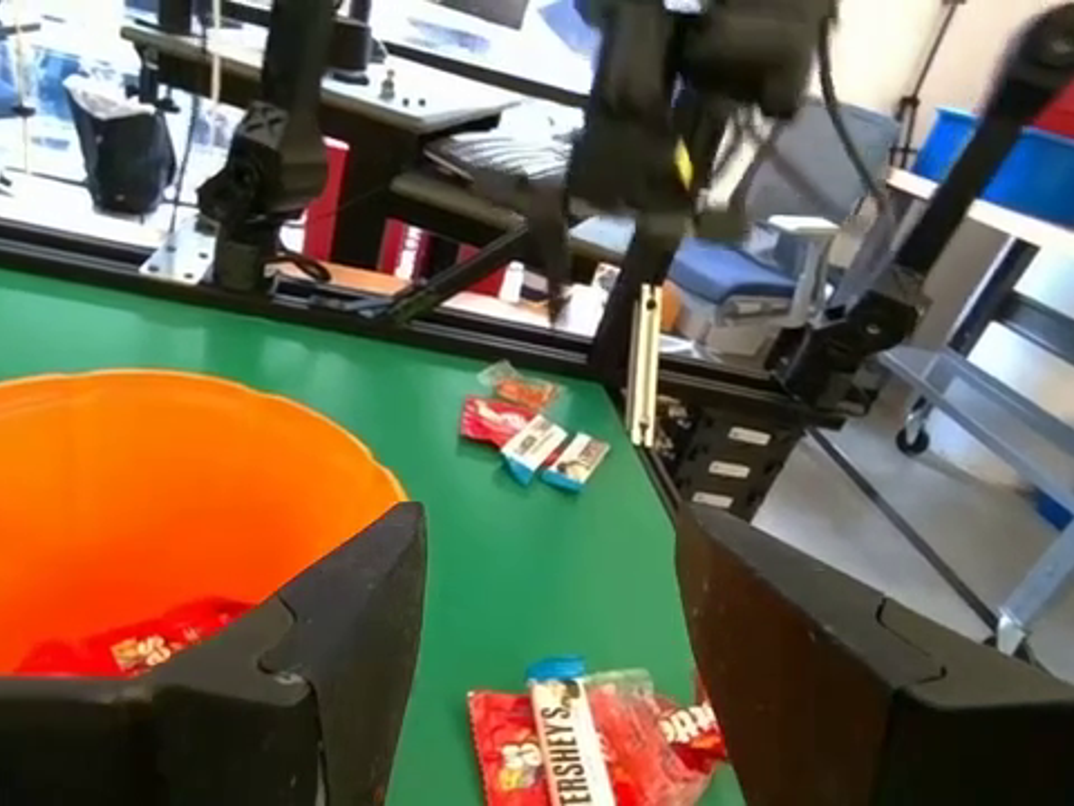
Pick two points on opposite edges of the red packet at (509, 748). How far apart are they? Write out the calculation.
True size ≈ 2.8 cm
Endpoints: (478, 754), (537, 744)
Size in the image = sqrt((537 - 478)^2 + (754 - 744)^2) = 60 px
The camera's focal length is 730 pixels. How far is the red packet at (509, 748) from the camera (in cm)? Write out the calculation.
Depth = focal length * true size / size in the image = 730 * 2.8 / 60 = 34.1 cm
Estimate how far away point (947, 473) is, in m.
2.795
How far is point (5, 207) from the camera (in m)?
0.684
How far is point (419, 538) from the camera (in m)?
0.099
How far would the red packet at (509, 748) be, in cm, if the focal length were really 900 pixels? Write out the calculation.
Depth = focal length * true size / size in the image = 900 * 2.8 / 60 = 42.0 cm
